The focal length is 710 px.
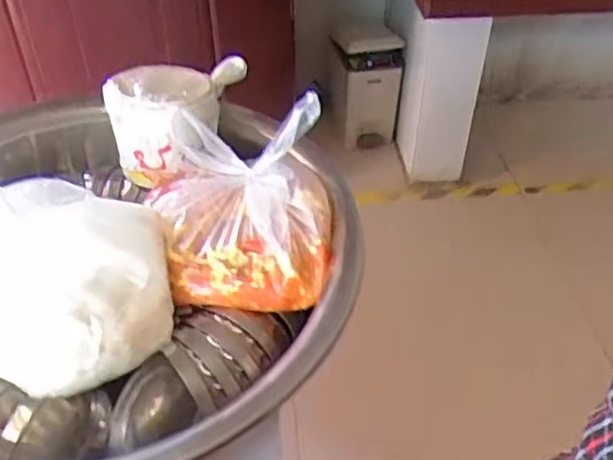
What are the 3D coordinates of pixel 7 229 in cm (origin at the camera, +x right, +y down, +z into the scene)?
(-32.1, -0.1, 76.3)

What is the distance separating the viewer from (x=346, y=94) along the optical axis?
7.859 feet

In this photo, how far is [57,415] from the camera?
26.22 inches

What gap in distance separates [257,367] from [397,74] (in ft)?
5.957

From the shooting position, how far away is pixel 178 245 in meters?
0.774

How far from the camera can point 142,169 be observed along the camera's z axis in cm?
87.5

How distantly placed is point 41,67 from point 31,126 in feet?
3.464

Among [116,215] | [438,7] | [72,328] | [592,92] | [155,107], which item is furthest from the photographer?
[592,92]

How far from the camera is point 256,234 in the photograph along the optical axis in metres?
0.748

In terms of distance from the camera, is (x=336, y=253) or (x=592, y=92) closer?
(x=336, y=253)

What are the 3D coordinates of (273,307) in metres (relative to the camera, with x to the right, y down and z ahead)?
(-0.034, 0.081, 0.741)

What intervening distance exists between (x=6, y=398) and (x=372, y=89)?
1.863 m

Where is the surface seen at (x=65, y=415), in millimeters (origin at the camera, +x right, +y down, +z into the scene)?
(-227, 175, 671)

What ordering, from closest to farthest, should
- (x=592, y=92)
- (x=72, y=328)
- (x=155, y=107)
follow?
(x=72, y=328) < (x=155, y=107) < (x=592, y=92)

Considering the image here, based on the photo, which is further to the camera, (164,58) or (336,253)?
(164,58)

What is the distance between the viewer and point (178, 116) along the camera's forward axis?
775 millimetres

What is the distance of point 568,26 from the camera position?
2.189 m

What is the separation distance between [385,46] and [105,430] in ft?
5.712

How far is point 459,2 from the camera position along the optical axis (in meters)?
1.797

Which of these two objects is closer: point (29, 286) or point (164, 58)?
point (29, 286)

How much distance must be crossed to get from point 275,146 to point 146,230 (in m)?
0.177

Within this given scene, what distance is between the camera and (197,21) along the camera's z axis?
1.949 m
